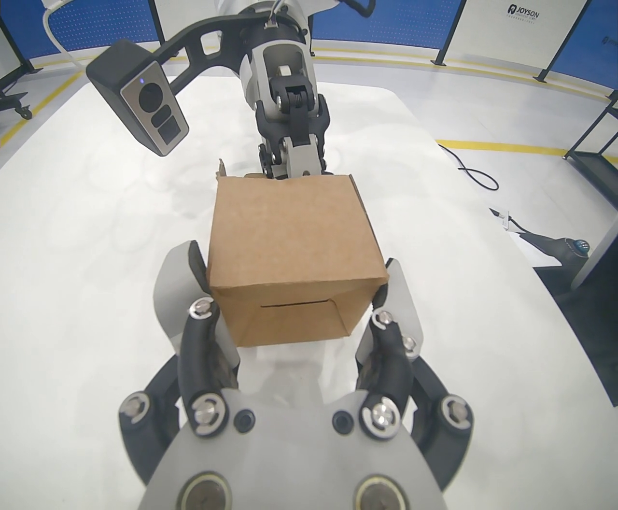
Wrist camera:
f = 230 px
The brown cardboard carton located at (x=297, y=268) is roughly eight centimetres across.
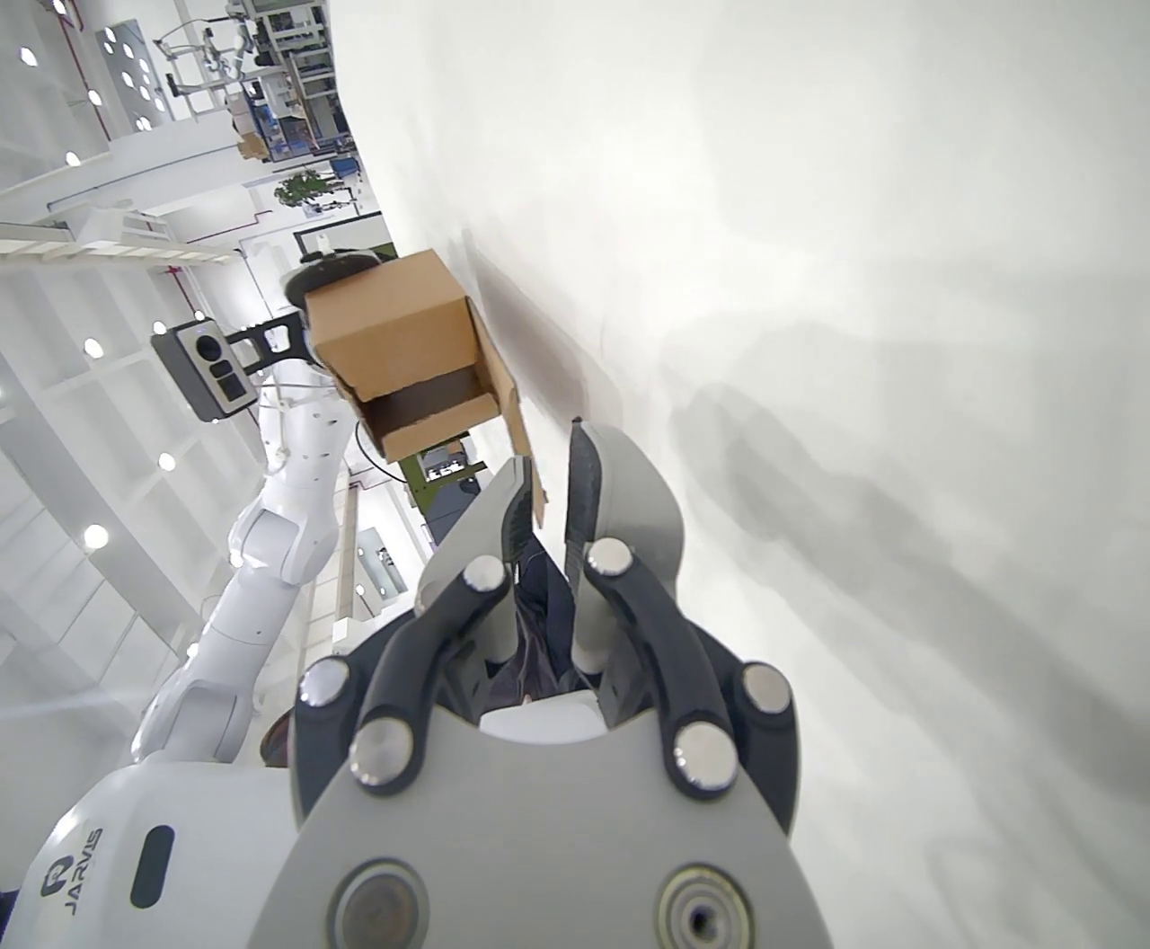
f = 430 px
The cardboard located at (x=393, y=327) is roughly eight centimetres across.
